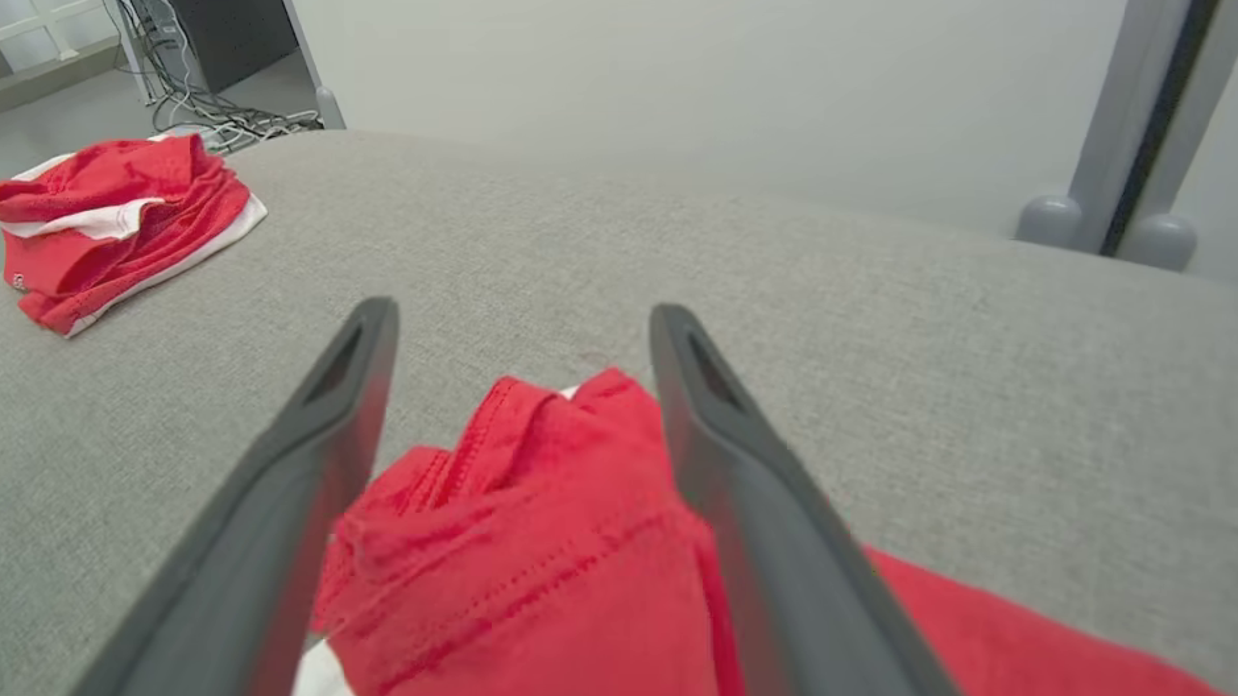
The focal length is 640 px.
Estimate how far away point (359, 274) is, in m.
0.325
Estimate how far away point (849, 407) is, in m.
0.206
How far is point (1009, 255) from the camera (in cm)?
27.3
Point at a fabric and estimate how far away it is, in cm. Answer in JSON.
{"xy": [1076, 425], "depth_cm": 18.8}
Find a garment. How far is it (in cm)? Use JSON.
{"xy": [120, 214], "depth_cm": 35.5}
